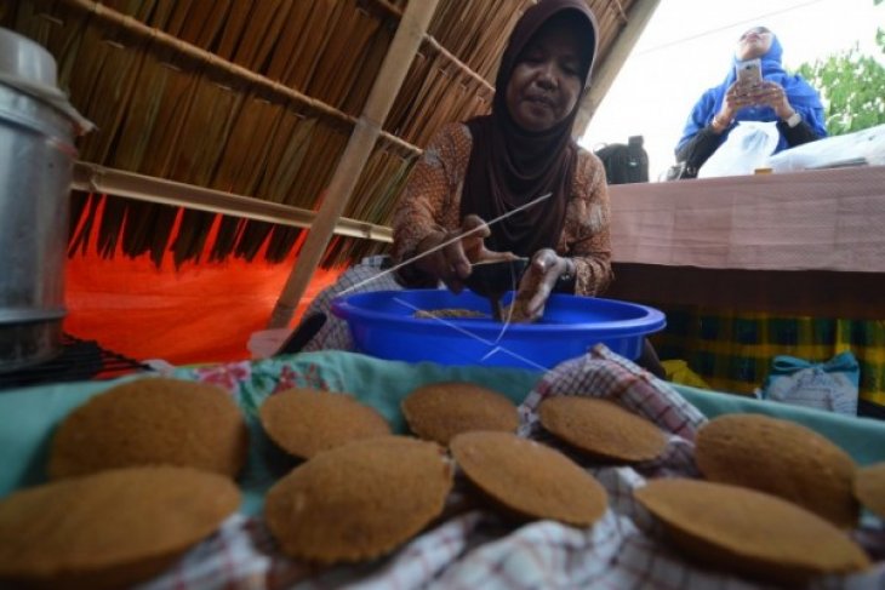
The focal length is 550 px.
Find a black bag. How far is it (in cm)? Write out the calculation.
Pixel: (624, 161)
Edge pixels: (594, 152), (647, 165)
Apparent size = sqrt((647 - 594)^2 + (165 - 152)^2) = 55 px
True size: about 18.6 cm
Distance = focal length * true size / apparent size = 550 * 18.6 / 55 = 186.0 cm
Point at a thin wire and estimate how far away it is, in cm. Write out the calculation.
Pixel: (444, 244)
Edge pixels: (340, 295), (551, 193)
Apparent size = sqrt((551 - 340)^2 + (295 - 193)^2) = 234 px
True size: about 39.6 cm
Distance = focal length * true size / apparent size = 550 * 39.6 / 234 = 93.1 cm
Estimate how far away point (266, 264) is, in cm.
164.7
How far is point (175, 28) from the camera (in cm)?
114.1
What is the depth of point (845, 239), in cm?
118.7
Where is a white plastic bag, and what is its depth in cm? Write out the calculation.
Pixel: (742, 150)
Edge pixels: (698, 177), (776, 127)
Apparent size = sqrt((776 - 698)^2 + (177 - 127)^2) = 93 px
True size: about 27.7 cm
Distance = focal length * true size / apparent size = 550 * 27.7 / 93 = 163.8 cm
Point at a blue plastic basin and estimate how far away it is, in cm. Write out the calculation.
Pixel: (490, 336)
Edge pixels: (335, 314), (660, 328)
Apparent size = sqrt((660 - 335)^2 + (328 - 314)^2) = 325 px
True size: about 45.4 cm
Distance = focal length * true size / apparent size = 550 * 45.4 / 325 = 76.8 cm
